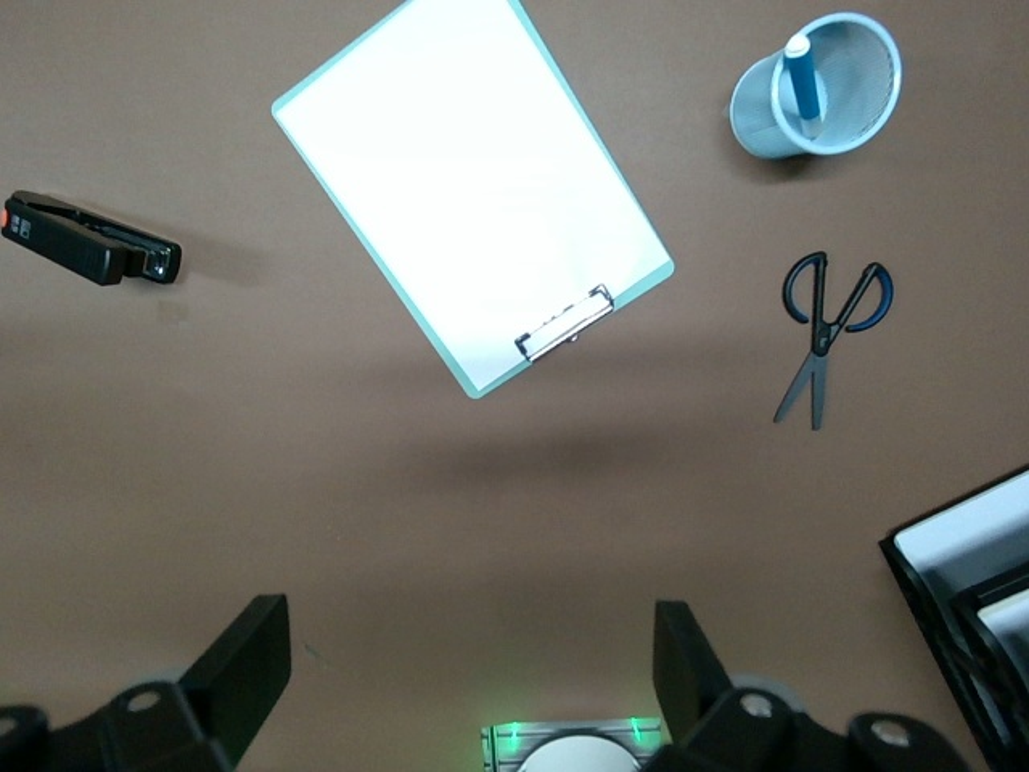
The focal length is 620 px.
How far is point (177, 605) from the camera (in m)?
0.646
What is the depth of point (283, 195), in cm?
54.5
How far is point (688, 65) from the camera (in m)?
0.514
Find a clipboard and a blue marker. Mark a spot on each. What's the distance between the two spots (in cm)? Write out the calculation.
Clipboard: pixel (444, 132), depth ≈ 52.9 cm
Blue marker: pixel (798, 49), depth ≈ 40.4 cm
Difference in the image plane ≈ 24.7 cm
Depth difference = 52.9 − 40.4 = 12.5 cm
Straight-line distance = √(difference in the image plane² + depth difference²) = √(24.7² + 12.5²) = 27.7 cm
